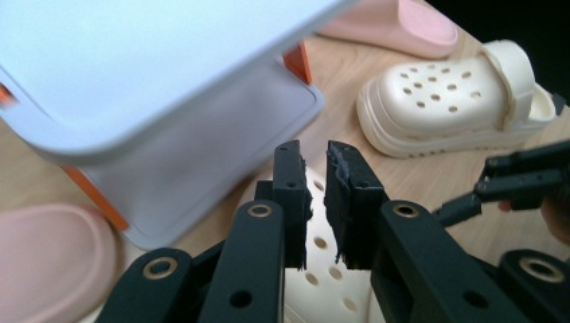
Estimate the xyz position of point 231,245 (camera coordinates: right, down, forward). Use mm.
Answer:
(-11, 18, 61)

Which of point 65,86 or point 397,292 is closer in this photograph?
point 397,292

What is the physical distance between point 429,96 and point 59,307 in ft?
1.143

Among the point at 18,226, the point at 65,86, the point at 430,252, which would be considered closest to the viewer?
the point at 430,252

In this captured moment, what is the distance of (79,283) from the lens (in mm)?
193

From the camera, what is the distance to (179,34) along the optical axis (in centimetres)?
12.2

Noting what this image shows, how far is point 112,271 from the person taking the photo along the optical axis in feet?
0.688

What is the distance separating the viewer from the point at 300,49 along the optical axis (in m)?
0.310

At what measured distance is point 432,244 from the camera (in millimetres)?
61

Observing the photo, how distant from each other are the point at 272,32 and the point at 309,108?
194 mm

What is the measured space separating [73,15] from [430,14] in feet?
1.518

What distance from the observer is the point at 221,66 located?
11.7 cm

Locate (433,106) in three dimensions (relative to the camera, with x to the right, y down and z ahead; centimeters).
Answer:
(14.8, -5.5, 29.0)

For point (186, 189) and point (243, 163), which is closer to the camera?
point (186, 189)

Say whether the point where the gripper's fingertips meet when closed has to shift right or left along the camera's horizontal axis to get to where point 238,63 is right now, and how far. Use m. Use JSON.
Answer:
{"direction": "left", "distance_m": 0.029}

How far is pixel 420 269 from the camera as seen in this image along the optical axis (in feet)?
0.179

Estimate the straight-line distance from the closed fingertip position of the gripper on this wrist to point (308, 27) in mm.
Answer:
76

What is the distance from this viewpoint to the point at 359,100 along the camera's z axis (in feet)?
1.077

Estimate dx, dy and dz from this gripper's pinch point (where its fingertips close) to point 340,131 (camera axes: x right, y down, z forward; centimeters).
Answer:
(5.4, -3.7, 22.2)

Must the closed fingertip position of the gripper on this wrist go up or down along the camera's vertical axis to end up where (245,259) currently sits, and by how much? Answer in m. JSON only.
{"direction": "down", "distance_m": 0.017}

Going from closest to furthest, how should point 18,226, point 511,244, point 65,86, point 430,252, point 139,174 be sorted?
point 430,252
point 65,86
point 18,226
point 139,174
point 511,244

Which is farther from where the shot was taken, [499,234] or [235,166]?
[499,234]

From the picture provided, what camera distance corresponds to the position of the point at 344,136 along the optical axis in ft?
1.089

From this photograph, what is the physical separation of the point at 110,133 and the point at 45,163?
0.697ft

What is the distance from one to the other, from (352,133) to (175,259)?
0.977 feet

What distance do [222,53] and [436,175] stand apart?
0.987ft

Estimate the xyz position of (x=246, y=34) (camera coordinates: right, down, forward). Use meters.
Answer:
(-0.017, -0.057, 0.129)
